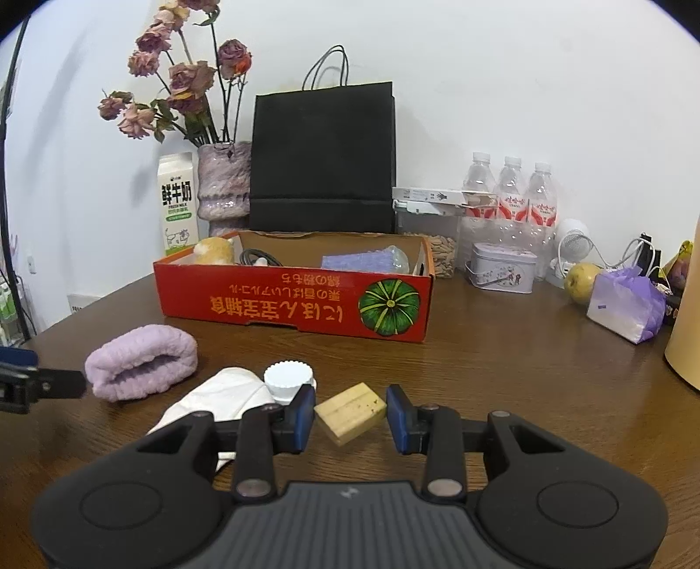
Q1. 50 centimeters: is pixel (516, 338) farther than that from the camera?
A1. nope

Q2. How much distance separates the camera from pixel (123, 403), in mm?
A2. Its depth is about 213 millimeters.

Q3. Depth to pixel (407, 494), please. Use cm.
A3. Approximately 5.4 centimeters.

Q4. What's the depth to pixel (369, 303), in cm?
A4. 31.4 centimeters, roughly.

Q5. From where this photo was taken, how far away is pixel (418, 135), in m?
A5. 0.540 meters.

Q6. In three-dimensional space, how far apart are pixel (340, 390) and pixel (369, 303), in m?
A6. approx 0.098 meters

